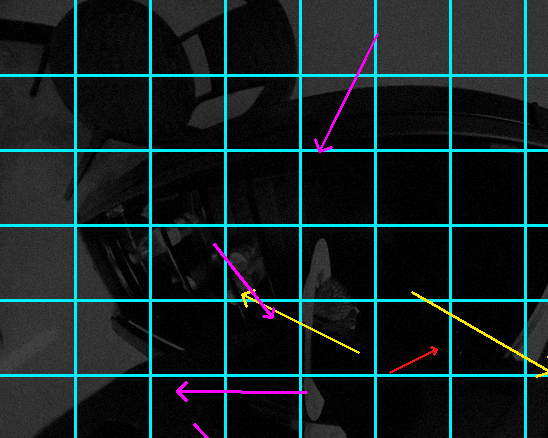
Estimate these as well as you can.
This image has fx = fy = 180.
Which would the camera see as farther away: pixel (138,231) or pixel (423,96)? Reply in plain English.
Given pixel (138,231) and pixel (423,96), the farther one from the lens is pixel (138,231).
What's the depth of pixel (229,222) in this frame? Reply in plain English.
The camera sees pixel (229,222) at a depth of 20.7 inches.
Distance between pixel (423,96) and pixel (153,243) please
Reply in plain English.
The straight-line distance between pixel (423,96) and pixel (153,243) is 22.6 inches.
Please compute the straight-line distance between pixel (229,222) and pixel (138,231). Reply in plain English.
The real-world distance between pixel (229,222) and pixel (138,231) is approximately 10.4 inches.
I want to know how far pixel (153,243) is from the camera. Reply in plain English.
The distance between the lens and pixel (153,243) is 17.5 inches.
